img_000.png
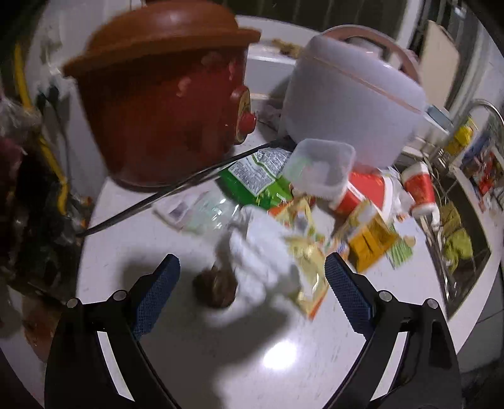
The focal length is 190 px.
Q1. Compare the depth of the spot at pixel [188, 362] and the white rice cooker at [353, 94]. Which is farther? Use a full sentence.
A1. Of the spot at pixel [188, 362] and the white rice cooker at [353, 94], the more distant from the viewpoint is the white rice cooker at [353, 94].

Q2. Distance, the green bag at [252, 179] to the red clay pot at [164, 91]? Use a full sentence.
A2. Taking depth into account, the green bag at [252, 179] and the red clay pot at [164, 91] are 12.8 cm apart.

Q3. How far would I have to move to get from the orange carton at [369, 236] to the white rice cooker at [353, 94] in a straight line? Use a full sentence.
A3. The segment joining the orange carton at [369, 236] and the white rice cooker at [353, 94] has a length of 15.6 cm.

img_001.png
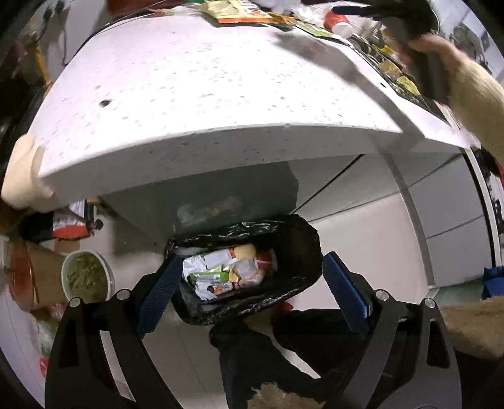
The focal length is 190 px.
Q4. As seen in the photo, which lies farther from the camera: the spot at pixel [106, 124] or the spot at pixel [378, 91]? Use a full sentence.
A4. Between the spot at pixel [106, 124] and the spot at pixel [378, 91], the more distant from the lens is the spot at pixel [378, 91].

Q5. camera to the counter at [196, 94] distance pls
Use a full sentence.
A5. From where the picture was taken, the counter at [196, 94] is about 9.9 cm away.

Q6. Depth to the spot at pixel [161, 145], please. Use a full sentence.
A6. The distance from the camera to the spot at pixel [161, 145] is 9.6 cm.

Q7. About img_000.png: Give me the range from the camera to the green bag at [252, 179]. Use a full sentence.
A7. From where the picture was taken, the green bag at [252, 179] is about 20.7 cm away.

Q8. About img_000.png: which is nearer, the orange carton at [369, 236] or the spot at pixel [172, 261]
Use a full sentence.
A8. The orange carton at [369, 236] and the spot at pixel [172, 261] differ in depth, and the closer of them is the spot at pixel [172, 261].

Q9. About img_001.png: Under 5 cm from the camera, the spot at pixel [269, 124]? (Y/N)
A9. N.

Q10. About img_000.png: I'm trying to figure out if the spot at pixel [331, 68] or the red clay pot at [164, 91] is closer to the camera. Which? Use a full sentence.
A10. Comparing the spot at pixel [331, 68] with the red clay pot at [164, 91], the nearer to the camera is the red clay pot at [164, 91].

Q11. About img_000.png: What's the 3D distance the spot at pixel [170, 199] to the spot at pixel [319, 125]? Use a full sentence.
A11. The spot at pixel [319, 125] lies at a distance from the spot at pixel [170, 199] of about 20.2 cm.

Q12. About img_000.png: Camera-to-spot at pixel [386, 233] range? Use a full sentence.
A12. The distance between the lens and the spot at pixel [386, 233] is 17.4 cm.

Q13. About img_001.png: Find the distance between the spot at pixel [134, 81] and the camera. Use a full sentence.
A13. The range from the camera to the spot at pixel [134, 81] is 9.6 cm.

